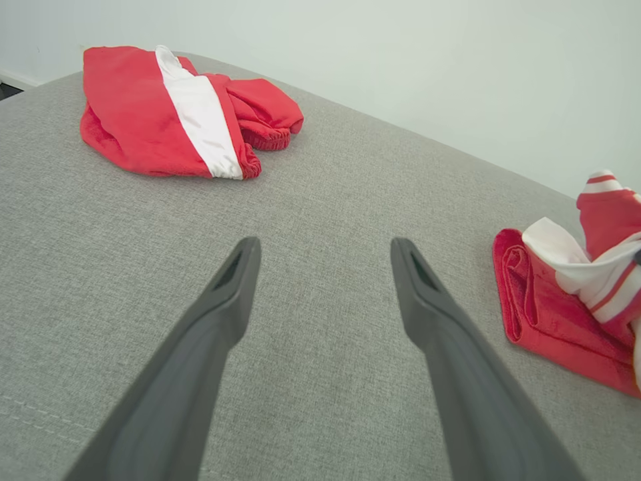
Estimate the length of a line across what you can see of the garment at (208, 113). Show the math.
True span: about 18.8 cm
Edge pixels: (86, 107), (302, 118)
Span in pixels = sqrt((302 - 86)^2 + (118 - 107)^2) = 216 px
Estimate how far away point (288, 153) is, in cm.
32.2
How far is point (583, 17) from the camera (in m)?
0.481
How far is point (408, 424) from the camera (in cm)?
19.1
